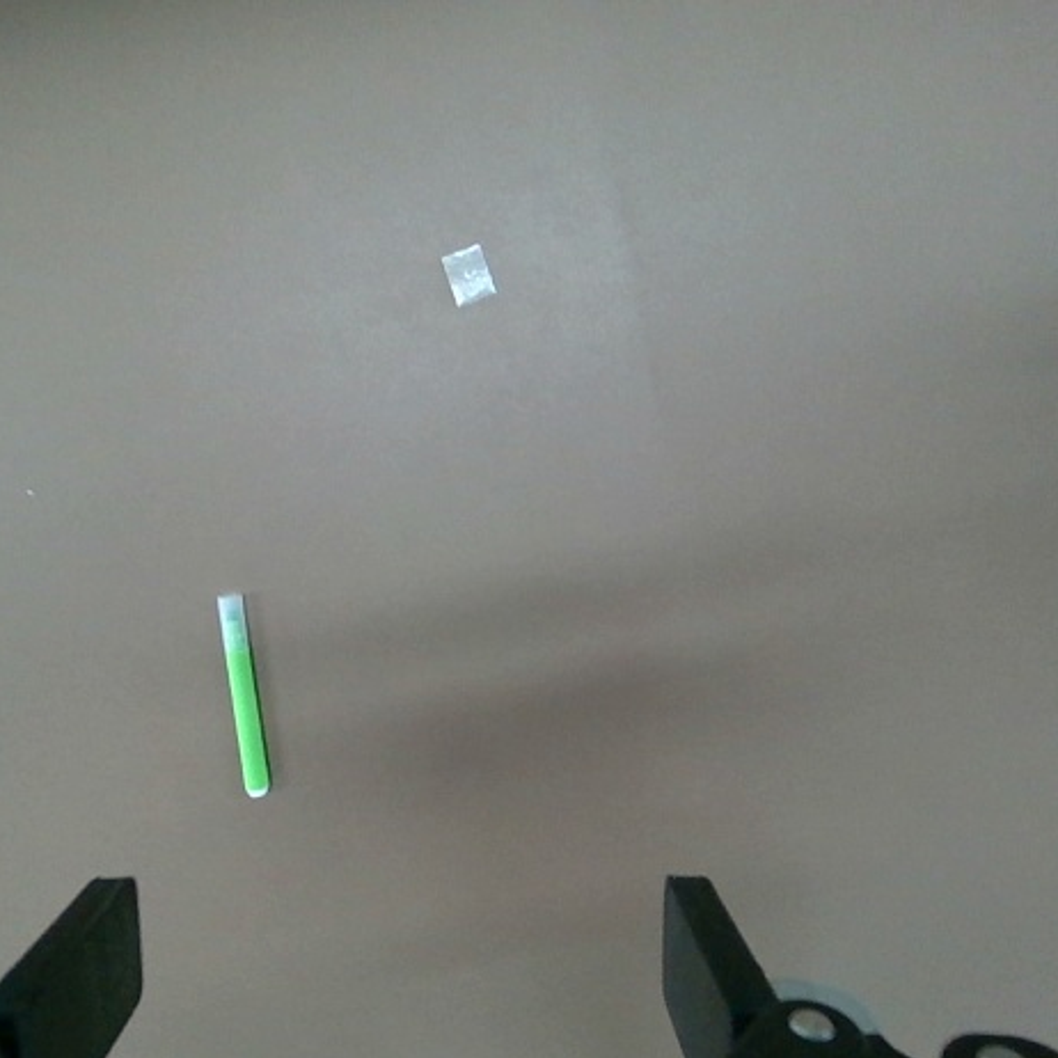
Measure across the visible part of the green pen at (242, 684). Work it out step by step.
True size: about 13.3 cm
Opposite edges: (229, 594), (260, 797)
Size in the image = sqrt((260 - 229)^2 + (797 - 594)^2) = 205 px
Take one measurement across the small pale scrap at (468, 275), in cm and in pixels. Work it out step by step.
True size: about 3.1 cm
Opposite edges: (460, 249), (477, 301)
Size in the image = sqrt((477 - 460)^2 + (301 - 249)^2) = 55 px
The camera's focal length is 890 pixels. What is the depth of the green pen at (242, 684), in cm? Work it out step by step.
Depth = focal length * true size / size in the image = 890 * 13.3 / 205 = 57.7 cm
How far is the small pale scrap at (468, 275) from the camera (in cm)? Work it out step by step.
Depth = focal length * true size / size in the image = 890 * 3.1 / 55 = 50.2 cm
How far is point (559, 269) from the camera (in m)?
0.509
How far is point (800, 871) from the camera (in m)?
0.560
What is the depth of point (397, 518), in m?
0.540
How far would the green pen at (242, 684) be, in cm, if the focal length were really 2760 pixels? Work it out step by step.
Depth = focal length * true size / size in the image = 2760 * 13.3 / 205 = 179.1 cm
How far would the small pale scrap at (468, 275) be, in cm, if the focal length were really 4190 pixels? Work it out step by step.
Depth = focal length * true size / size in the image = 4190 * 3.1 / 55 = 236.2 cm
